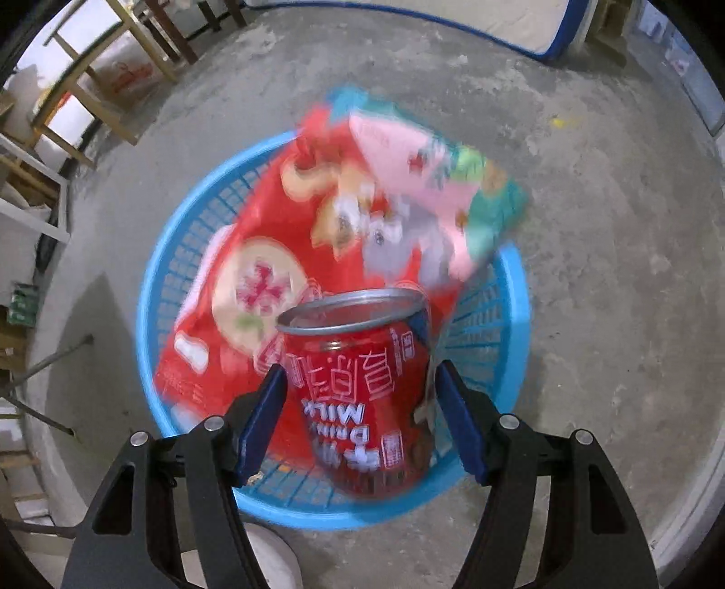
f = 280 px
The surface at 441,506 lies at roughly 278 mm from the camera.
The direct distance between the surface at 187,328 and the surface at 136,365 works out to 464 mm.
The scene depth at the surface at 224,111 is 500 mm.
The distance between the lens and the surface at 374,156 is 103 mm.
Ranking the surface at 136,365 and the surface at 390,185 by depth, the farther comes out as the surface at 136,365.
